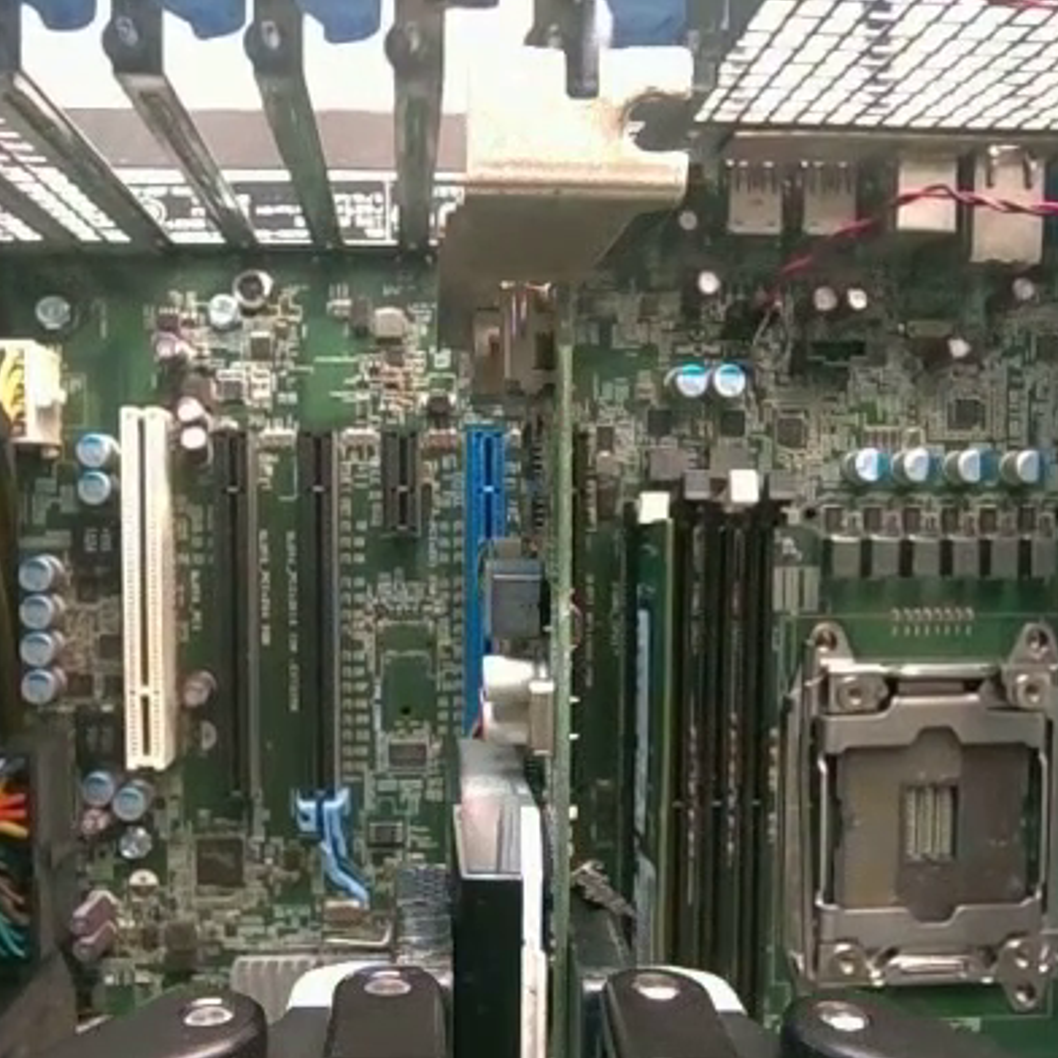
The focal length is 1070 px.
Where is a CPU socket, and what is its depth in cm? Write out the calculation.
Position in the image: (932, 792)
Edge pixels: (928, 662), (928, 983)
Size in the image = 983 - 662 = 321 px
Actual size ≈ 8.3 cm
Distance from the camera = focal length × actual size / size in the image = 1070 × 8.3 / 321 = 27.7 cm
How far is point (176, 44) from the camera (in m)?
0.151
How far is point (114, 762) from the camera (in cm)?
26.2
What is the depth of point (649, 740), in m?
0.250
